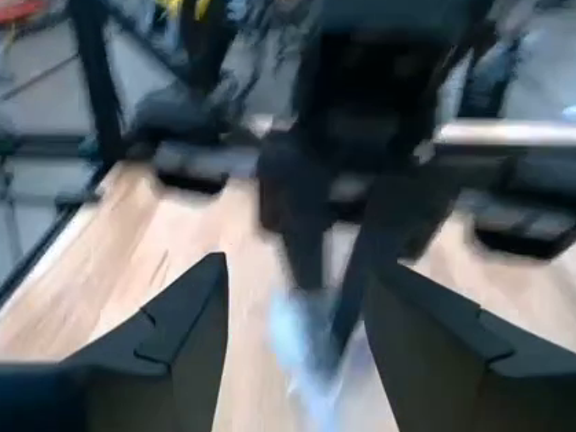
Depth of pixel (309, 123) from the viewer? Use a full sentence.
The scene depth at pixel (309, 123) is 17.6 cm.
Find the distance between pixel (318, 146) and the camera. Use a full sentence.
Measured from the camera, pixel (318, 146) is 17.0 cm away.
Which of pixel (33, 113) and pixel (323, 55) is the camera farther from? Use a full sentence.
Of pixel (33, 113) and pixel (323, 55), the more remote from the camera is pixel (33, 113).
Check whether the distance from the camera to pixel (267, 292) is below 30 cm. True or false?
false
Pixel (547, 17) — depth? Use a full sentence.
Pixel (547, 17) is at a depth of 468.0 cm.
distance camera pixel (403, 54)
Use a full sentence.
Along the camera's viewing axis, pixel (403, 54) is 15.3 cm out.
